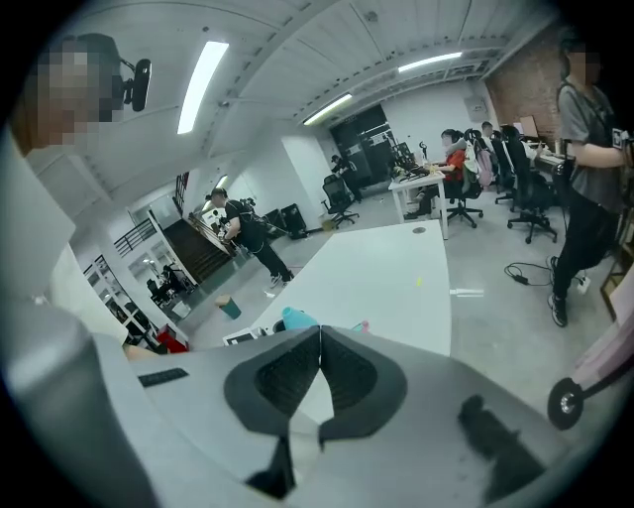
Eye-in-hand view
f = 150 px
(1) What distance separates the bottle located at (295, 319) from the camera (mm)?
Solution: approximately 302 mm
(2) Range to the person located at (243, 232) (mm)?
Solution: approximately 1783 mm
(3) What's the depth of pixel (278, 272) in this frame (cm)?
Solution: approximately 213.2 cm
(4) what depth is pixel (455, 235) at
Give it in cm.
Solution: approximately 154.5 cm
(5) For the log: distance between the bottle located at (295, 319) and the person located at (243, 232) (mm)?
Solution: approximately 1806 mm
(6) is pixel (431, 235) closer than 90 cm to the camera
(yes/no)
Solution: yes
